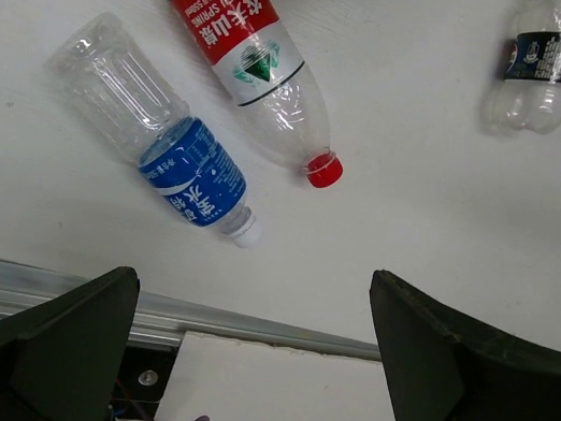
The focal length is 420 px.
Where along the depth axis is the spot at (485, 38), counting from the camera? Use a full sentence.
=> Along the camera's viewing axis, the spot at (485, 38) is 0.416 metres out.
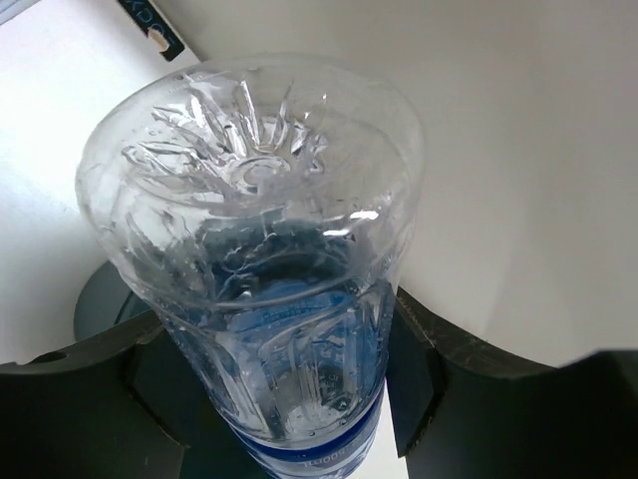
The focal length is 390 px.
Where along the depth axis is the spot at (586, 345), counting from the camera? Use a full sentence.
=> Along the camera's viewing axis, the spot at (586, 345) is 0.604 metres out.
